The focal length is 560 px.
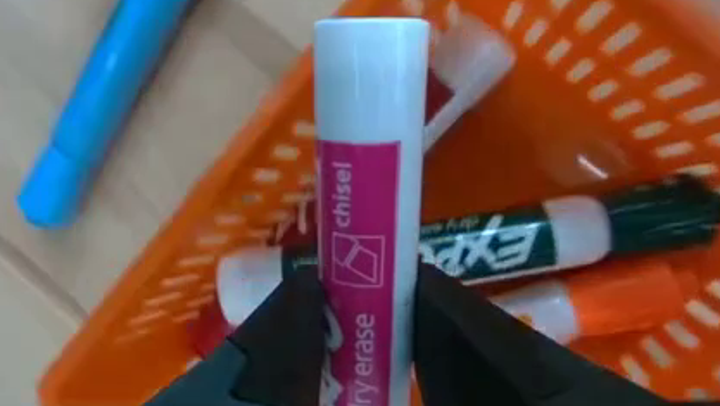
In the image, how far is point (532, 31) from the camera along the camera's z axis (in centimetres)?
13.4

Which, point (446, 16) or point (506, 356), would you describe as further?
point (446, 16)

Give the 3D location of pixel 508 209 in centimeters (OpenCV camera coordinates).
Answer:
(3.7, 0.2, 14.3)

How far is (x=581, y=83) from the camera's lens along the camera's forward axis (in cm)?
13.9

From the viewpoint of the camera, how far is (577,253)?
13.9cm

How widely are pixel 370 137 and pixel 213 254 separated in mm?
68

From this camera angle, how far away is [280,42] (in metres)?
0.170

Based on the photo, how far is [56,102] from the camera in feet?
0.617

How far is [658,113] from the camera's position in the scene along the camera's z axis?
12.7 cm

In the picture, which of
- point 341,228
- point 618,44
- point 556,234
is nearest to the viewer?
point 341,228

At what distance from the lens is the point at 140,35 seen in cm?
16.2

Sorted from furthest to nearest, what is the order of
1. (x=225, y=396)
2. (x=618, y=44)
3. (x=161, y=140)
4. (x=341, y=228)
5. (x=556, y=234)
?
(x=161, y=140) → (x=556, y=234) → (x=618, y=44) → (x=341, y=228) → (x=225, y=396)

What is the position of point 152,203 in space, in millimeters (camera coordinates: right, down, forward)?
(-70, 0, 185)

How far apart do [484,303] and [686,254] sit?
0.267 ft

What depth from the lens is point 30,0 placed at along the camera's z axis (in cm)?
18.6

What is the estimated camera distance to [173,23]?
168 mm

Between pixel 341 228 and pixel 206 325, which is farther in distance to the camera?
pixel 206 325

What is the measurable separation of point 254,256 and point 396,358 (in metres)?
0.058

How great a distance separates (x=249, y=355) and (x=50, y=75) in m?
0.164

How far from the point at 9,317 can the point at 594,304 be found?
0.655 ft

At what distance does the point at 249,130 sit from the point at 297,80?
1.5 centimetres

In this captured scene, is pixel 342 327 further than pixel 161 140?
No

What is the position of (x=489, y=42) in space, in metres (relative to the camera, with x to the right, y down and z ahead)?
(0.031, -0.039, 0.137)
